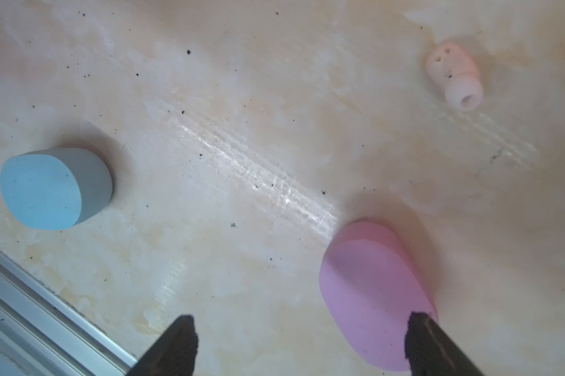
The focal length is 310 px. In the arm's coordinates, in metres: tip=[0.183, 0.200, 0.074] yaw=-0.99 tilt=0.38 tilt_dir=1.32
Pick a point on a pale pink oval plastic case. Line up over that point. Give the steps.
Pale pink oval plastic case: pixel (372, 285)
Spot straight below the gripper: (326, 259)
Error right in the picture ≈ 0.019 m
Error up in the picture ≈ -0.007 m
Picture right, in the arm's axes = (cos(yaw), sin(yaw)) = (cos(-0.99), sin(-0.99)) = (0.549, -0.836)
Picture up, in the arm's axes = (-sin(yaw), cos(yaw)) = (0.836, 0.549)
Move = error right × picture right + error up × picture up = 0.019 × (0.549, -0.836) + (-0.007) × (0.836, 0.549) = (0.005, -0.020) m
Target = tip + move = (0.183, 0.200) + (0.005, -0.020) = (0.188, 0.180) m
Distance to move = √(0.005² + (-0.020)²) = 0.021 m
Lined up before the move (within 0.02 m)? 0.021 ≥ 0.02, so no
